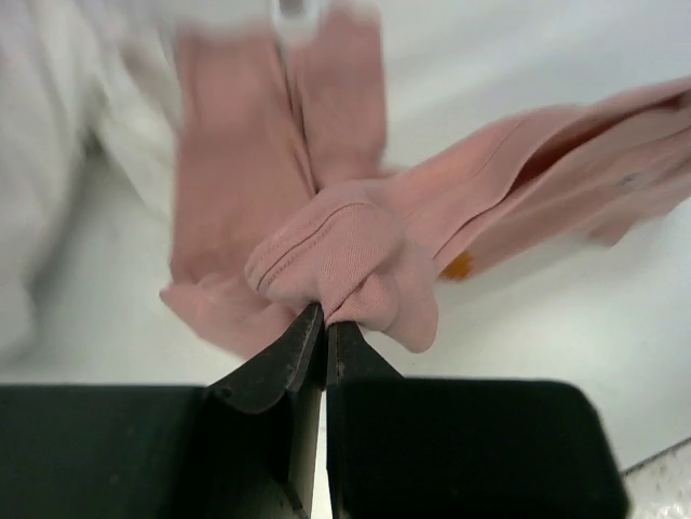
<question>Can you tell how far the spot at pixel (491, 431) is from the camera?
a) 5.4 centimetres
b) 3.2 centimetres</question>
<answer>b)</answer>
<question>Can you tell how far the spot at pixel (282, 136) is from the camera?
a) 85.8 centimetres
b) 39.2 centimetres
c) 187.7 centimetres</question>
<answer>b)</answer>
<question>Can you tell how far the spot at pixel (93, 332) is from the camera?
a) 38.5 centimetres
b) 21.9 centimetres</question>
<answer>a)</answer>
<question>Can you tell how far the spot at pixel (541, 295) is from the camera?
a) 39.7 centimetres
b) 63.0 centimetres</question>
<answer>a)</answer>
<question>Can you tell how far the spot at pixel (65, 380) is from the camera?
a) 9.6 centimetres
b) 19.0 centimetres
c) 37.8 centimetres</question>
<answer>c)</answer>
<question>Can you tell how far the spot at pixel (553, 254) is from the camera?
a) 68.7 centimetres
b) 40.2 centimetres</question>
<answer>b)</answer>
